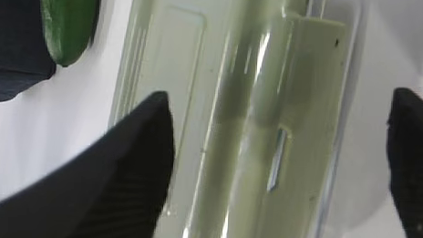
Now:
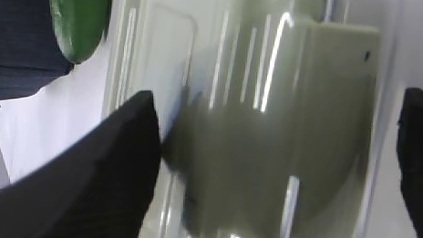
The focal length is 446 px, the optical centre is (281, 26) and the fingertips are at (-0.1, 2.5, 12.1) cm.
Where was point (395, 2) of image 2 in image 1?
[358, 7]
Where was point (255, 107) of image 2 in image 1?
[255, 79]
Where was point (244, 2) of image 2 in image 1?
[248, 3]
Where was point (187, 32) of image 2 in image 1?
[198, 27]
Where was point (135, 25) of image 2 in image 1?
[147, 23]
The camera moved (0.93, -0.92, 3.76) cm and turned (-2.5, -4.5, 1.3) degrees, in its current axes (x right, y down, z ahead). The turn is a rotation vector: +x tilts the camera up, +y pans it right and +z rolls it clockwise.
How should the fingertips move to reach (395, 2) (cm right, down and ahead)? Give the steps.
Same point in image 1: (358, 7)
Lens distortion: small
Corrected for the turn = (358, 7) rotated by (2.5, 4.5, -1.3) degrees = (394, -15)
Shift in y = -15 - 2 = -17 px
Pixels from centre = -15 - 26 = -41 px
Depth = (focal length · move down - pixels from centre · move ahead) / shift = (446 · (-0.92) - (-41) · 3.76) / (-17) = (-410.32 - (-154.16)) / (-17) = -256.16 / (-17) = 15.1 cm
Right of the camera = (x - centre x) · depth / focal length = (395 - 281) · 15.1 / 446 = 3.9 cm
Down from the camera = (y - centre y) · depth / focal length = (2 - 26) · 15.1 / 446 = -0.8 cm
From the fingertips = (right, down, depth) - fingertips = (3.9, -0.8, 15.1) - (-0.1, 2.5, 12.1) = (4.0, -3.3, 3.0) cm
Between the fingers? no
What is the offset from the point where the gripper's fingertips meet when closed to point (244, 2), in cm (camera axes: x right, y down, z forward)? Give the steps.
Same point in image 1: (248, 3)
Lens distortion: small
Corrected for the turn = (248, 3) rotated by (2.5, 4.5, -1.3) degrees = (282, -16)
Shift in x = 282 - 244 = 38 px
Pixels from centre = 282 - 281 = 1 px
Depth = (focal length · move right - pixels from centre · move ahead) / shift = (446 · 0.93 - 1 · 3.76) / 38 = (414.78 - 3.76) / 38 = 411.02 / 38 = 10.8 cm
Right of the camera = (x - centre x) · depth / focal length = (244 - 281) · 10.8 / 446 = -0.9 cm
Down from the camera = (y - centre y) · depth / focal length = (2 - 26) · 10.8 / 446 = -0.6 cm
From the fingertips = (right, down, depth) - fingertips = (-0.9, -0.6, 10.8) - (-0.1, 2.5, 12.1) = (-0.8, -3.1, -1.3) cm
Between the fingers? no
